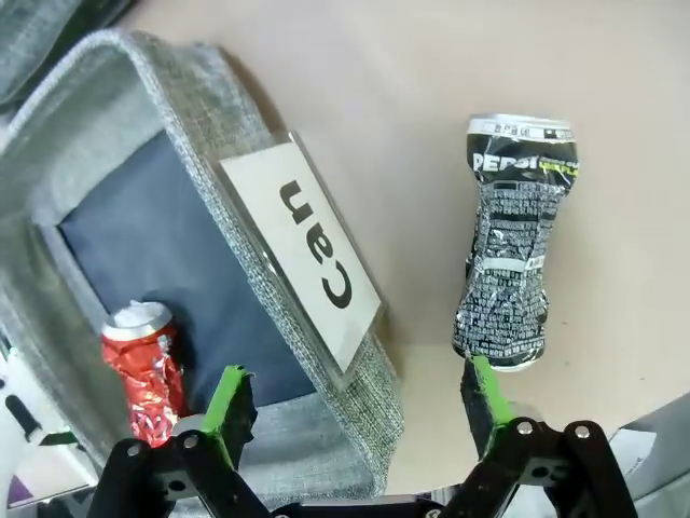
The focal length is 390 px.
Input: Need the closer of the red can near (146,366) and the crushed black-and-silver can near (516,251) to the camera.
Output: The crushed black-and-silver can
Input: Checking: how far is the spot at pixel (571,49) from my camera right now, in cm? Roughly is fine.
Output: 18 centimetres
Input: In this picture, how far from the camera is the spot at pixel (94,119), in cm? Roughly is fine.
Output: 21 centimetres
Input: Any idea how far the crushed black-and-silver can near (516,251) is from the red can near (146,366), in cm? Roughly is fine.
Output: 24 centimetres
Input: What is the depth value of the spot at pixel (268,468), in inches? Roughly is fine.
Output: 10 inches
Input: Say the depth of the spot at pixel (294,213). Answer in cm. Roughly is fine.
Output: 19 centimetres
